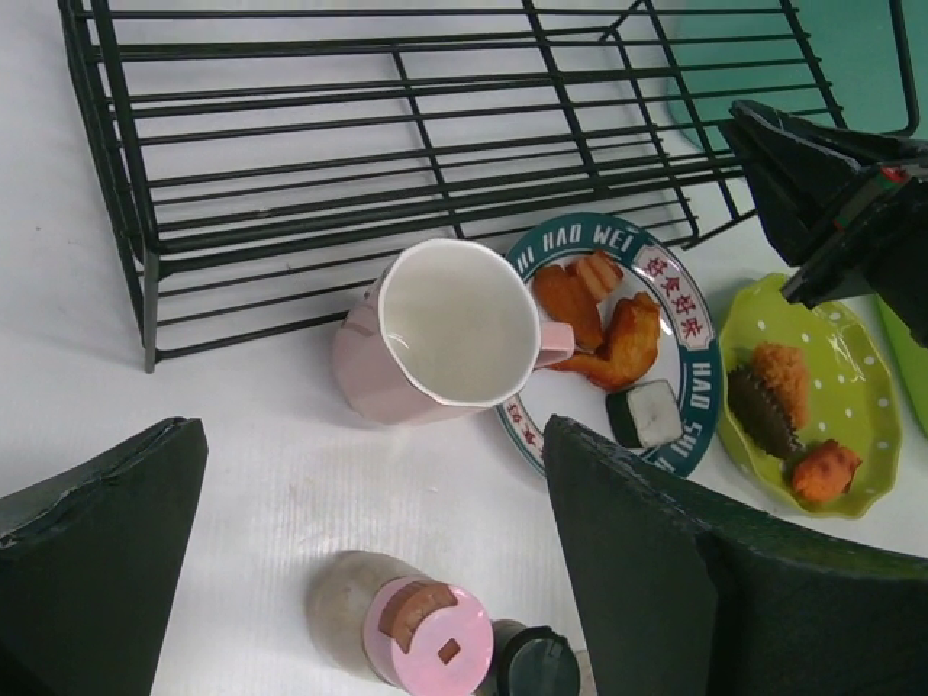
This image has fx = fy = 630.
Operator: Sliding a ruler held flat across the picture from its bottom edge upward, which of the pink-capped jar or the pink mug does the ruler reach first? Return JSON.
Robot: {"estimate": "the pink-capped jar"}
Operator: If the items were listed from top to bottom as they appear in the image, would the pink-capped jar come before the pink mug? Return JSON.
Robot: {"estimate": "no"}
